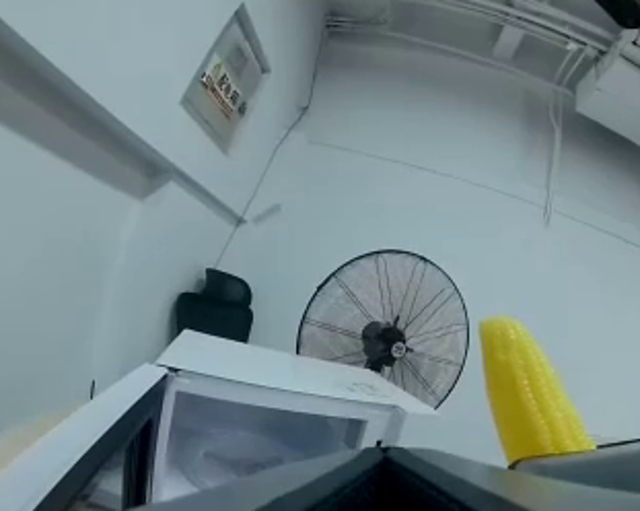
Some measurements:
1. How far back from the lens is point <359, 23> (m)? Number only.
1.960
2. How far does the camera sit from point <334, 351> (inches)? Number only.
48.5
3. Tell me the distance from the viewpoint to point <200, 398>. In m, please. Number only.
0.618
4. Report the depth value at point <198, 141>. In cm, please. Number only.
128.7
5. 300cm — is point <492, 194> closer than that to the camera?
Yes
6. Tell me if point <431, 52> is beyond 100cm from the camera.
Yes
